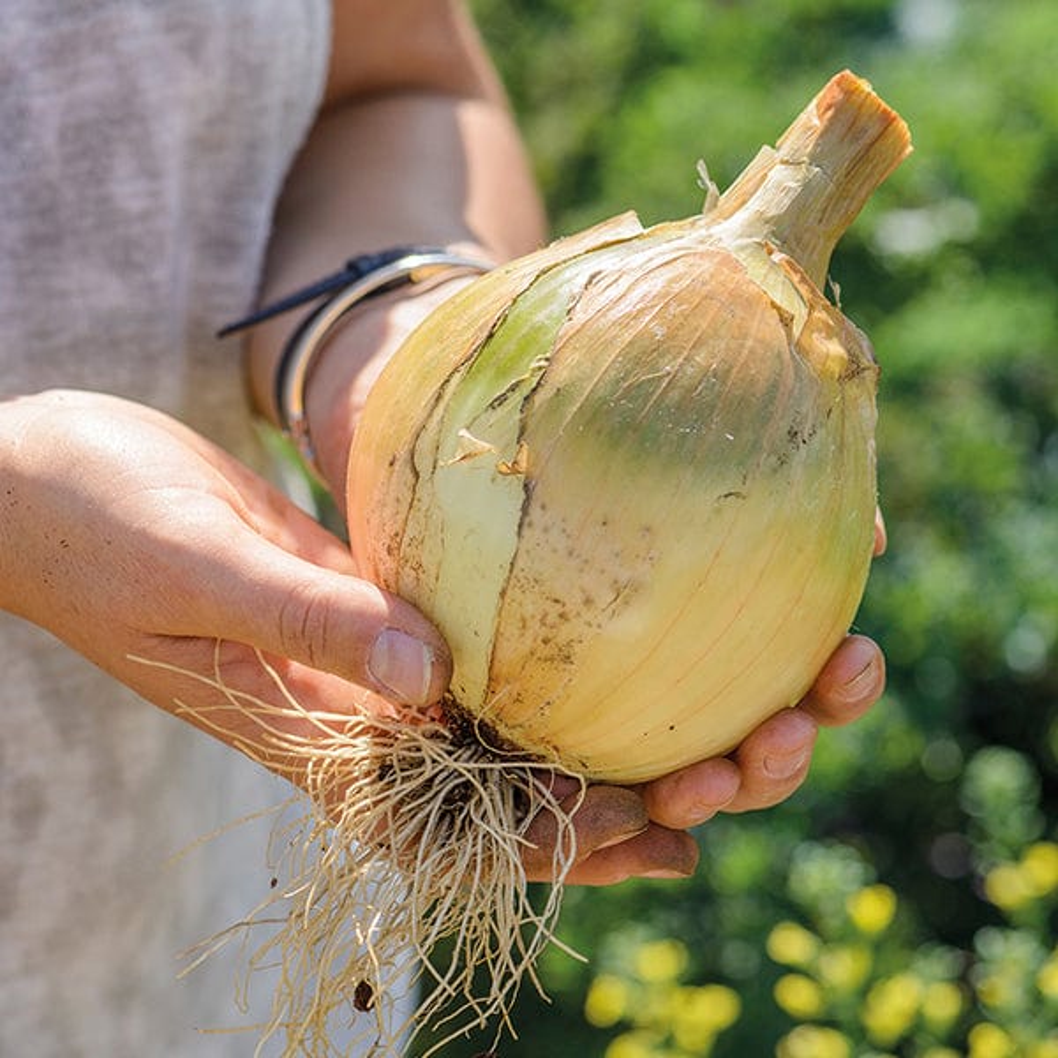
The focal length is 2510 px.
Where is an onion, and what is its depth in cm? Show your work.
Pixel: (644, 466)
Endpoints: (491, 741), (850, 74)
Apparent size = sqrt((850 - 491)^2 + (741 - 74)^2) = 757 px
Actual size ≈ 21.0 cm
Distance from the camera = focal length * actual size / apparent size = 2510 * 21.0 / 757 = 69.6 cm
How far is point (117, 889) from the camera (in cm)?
88.1
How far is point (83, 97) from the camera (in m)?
0.826
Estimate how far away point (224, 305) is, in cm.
87.8
